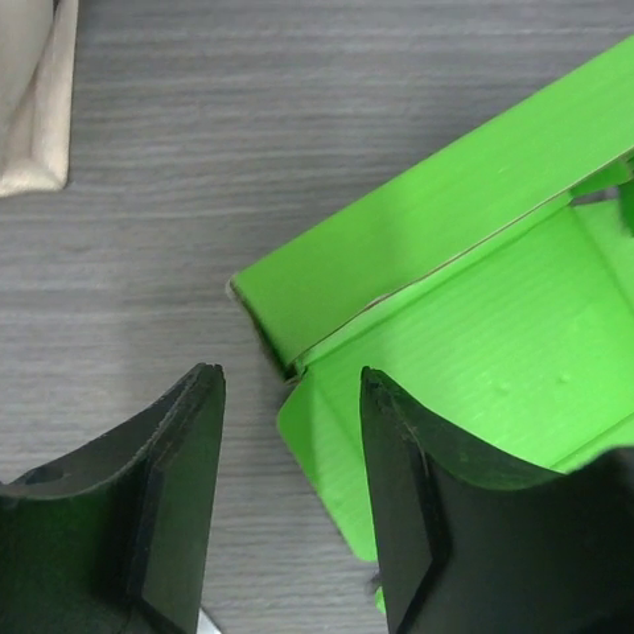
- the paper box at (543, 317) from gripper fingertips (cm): 10.6
